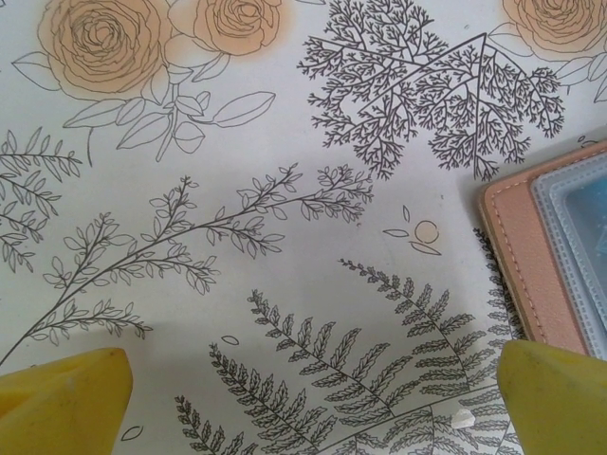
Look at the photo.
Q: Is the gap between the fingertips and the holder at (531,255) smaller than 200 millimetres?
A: yes
